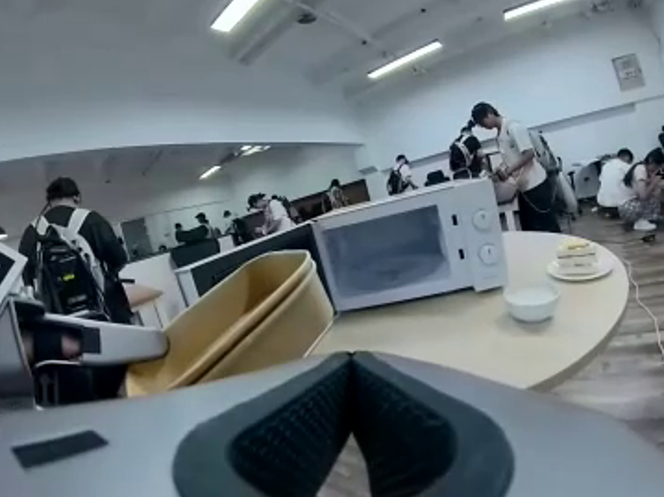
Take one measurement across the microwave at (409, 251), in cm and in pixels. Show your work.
Physical span ≈ 24.2 cm
Edge pixels: (401, 195), (417, 299)
Span in pixels = √((417 - 401)² + (299 - 195)²) = 105 px
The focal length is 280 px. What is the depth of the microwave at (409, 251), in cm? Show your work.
Depth = focal length × physical span / span in pixels = 280 × 24.2 / 105 = 64.5 cm
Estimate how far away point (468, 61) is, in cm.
441.5
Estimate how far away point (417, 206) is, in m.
0.606
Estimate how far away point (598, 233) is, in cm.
258.4
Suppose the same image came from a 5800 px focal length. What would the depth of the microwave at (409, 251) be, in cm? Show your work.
Depth = focal length × physical span / span in pixels = 5800 × 24.2 / 105 = 1336.8 cm
